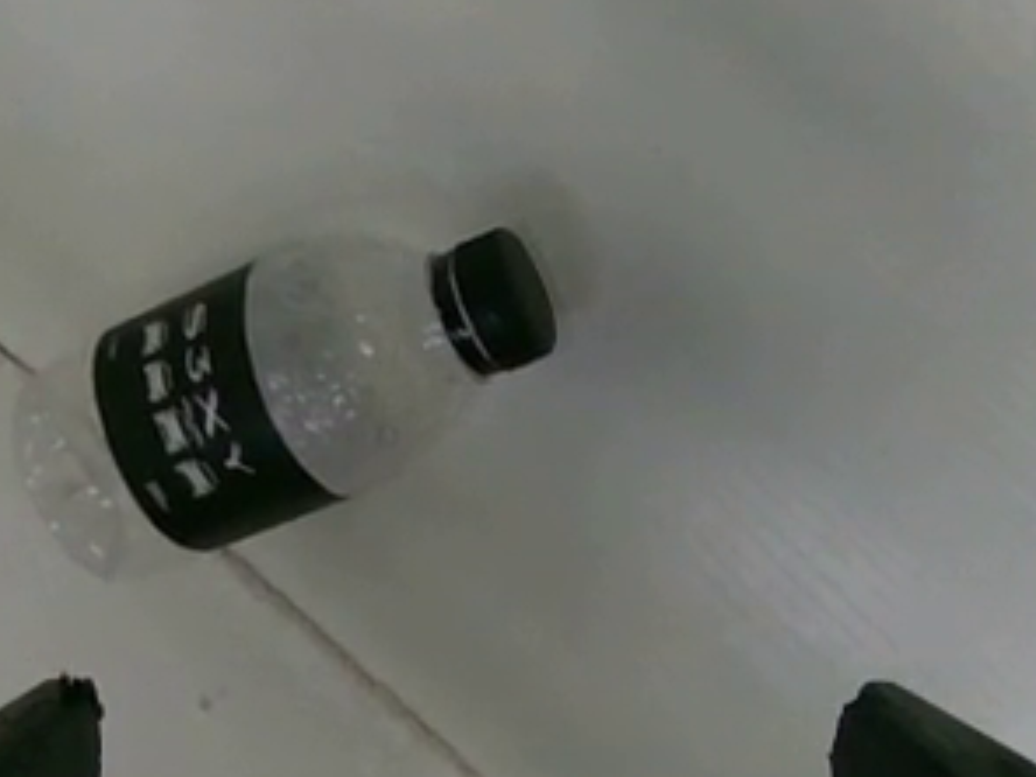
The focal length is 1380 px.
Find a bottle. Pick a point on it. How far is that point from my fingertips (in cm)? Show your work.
Where the fingertips would meet: at (465, 711), depth ≈ 14.9 cm
Bottle: at (274, 390), depth ≈ 31.0 cm
Forward = object depth − fingertip depth = 31.0 − 14.9 = 16.1 cm
Right of the fingertips ≈ -4.6 cm
Down from the fingertips ≈ -4.9 cm
Distance = √(forward² + right² + down²) = √(16.1² + (-4.6)² + (-4.9)²) = 17.4 cm
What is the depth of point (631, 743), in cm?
36.4
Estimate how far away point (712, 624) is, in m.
0.346
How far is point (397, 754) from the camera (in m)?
0.389
